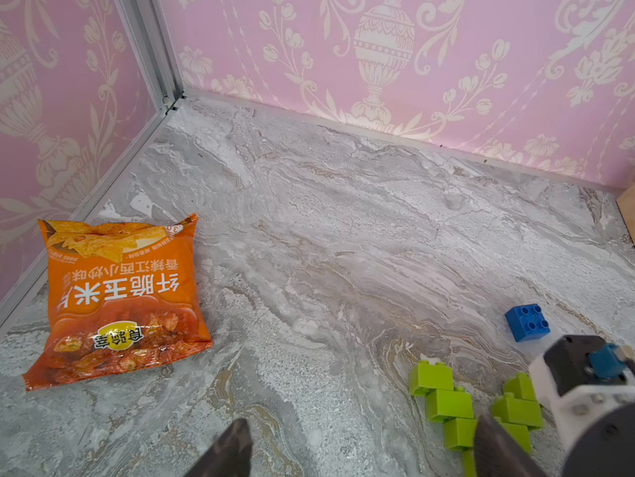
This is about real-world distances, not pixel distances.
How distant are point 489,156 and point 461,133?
0.221ft

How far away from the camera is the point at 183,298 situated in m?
0.302

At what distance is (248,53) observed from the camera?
1.645 feet

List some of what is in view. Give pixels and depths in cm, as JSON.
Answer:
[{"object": "orange snack bag", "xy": [119, 296], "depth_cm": 28.8}]

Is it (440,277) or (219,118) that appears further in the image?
(219,118)

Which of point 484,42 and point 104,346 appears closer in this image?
point 104,346

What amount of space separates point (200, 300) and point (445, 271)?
0.270 meters

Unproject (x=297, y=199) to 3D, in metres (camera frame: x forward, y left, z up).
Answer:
(0.418, 0.023, 0.046)

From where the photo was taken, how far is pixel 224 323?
324mm

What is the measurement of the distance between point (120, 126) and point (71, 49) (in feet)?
0.341

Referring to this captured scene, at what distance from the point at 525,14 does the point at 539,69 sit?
2.85 inches

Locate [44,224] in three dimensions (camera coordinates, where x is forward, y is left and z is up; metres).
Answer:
(0.326, 0.239, 0.011)

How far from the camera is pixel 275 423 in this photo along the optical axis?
10.84 inches

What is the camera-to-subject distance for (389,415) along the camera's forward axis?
27.8cm

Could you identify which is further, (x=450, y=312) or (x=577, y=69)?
(x=577, y=69)

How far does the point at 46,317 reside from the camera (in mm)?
323

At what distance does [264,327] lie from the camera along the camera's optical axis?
0.322m

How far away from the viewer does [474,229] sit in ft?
1.325
